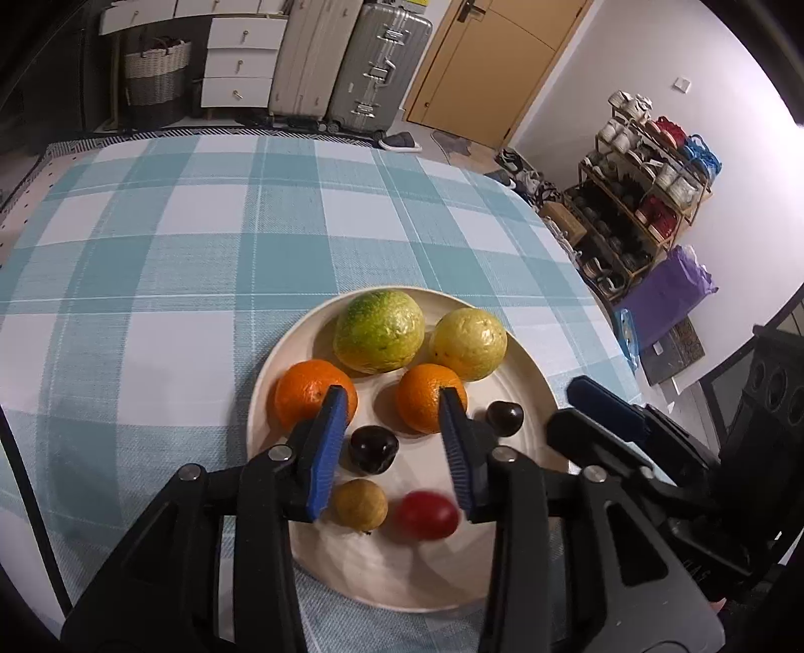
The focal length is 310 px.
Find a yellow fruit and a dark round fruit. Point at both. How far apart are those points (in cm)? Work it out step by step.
Yellow fruit: at (467, 341), depth ≈ 19.0 cm
Dark round fruit: at (372, 445), depth ≈ 14.6 cm
Difference in the image plane ≈ 7.5 cm
Depth difference = 19.0 - 14.6 = 4.4 cm
Distance = sqrt(difference in the image plane^2 + depth difference^2) = sqrt(7.5^2 + 4.4^2) = 8.7 cm
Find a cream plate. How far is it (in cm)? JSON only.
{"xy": [383, 570], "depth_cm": 12.9}
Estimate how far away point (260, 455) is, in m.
0.074
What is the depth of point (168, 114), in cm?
101.6
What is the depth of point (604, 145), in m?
1.360
